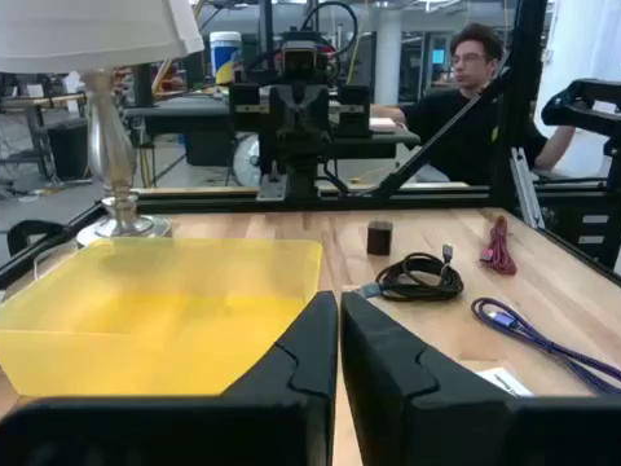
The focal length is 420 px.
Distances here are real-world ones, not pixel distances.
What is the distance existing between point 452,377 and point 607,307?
52.4cm

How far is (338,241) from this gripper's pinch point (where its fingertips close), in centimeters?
56.2

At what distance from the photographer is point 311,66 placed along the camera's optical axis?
552 millimetres

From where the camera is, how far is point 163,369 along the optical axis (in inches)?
12.50

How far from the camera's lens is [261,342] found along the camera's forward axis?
42.3 cm

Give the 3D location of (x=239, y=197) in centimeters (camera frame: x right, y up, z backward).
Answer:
(-14.4, 7.2, -85.2)

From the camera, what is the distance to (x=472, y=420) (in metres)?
0.041

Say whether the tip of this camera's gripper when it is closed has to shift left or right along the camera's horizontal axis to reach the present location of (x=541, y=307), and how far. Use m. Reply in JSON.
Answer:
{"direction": "right", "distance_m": 0.255}

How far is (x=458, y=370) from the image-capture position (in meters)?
0.065

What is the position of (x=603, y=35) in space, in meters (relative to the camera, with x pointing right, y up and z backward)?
(2.342, 1.579, -3.402)

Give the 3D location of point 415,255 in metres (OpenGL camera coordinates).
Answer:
(0.138, -0.030, -0.556)

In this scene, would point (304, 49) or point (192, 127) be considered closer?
point (304, 49)

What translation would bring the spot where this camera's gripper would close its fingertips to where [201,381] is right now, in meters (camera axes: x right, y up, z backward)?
(-0.092, -0.094, -0.211)

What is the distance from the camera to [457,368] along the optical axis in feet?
0.218

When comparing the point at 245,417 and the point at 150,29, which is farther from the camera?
the point at 150,29

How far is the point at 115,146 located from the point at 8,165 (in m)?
4.179

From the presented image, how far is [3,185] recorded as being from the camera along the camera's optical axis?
355.4 cm

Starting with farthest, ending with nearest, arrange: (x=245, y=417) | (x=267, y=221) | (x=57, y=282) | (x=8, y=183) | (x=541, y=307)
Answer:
(x=8, y=183) → (x=267, y=221) → (x=541, y=307) → (x=57, y=282) → (x=245, y=417)

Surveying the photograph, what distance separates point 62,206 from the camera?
3.297 m

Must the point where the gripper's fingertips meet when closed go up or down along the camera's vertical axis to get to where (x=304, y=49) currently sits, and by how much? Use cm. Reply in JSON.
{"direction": "up", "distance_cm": 25.8}

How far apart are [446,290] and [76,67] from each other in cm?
47.6

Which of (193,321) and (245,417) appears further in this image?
(193,321)

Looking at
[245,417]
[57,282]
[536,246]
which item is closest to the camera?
[245,417]

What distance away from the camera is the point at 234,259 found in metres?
0.494

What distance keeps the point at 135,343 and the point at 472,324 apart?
0.337m

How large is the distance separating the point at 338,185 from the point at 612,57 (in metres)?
3.796

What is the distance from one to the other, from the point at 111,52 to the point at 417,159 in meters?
0.553
